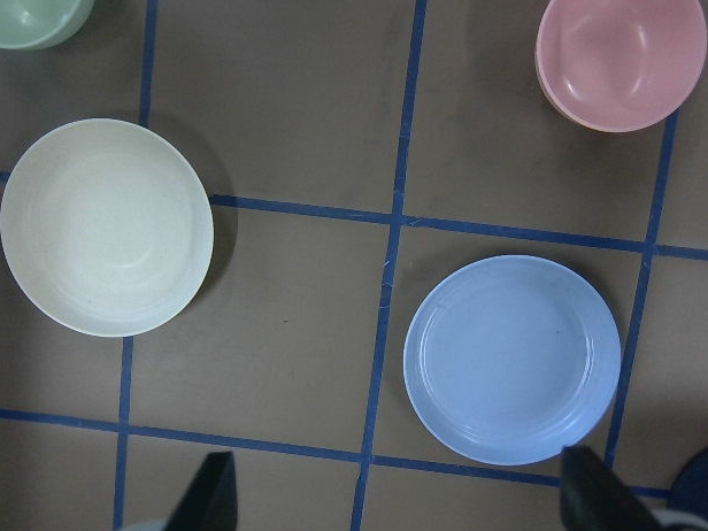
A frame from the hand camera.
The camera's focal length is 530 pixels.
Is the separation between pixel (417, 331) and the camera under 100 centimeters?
Yep
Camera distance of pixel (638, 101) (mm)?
It's 462 millimeters away.
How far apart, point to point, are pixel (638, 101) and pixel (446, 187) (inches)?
Roughly 7.0 inches in a straight line.
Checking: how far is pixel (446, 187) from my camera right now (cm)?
Around 50.3 centimeters.
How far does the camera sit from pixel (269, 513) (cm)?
About 54.9 centimeters from the camera.
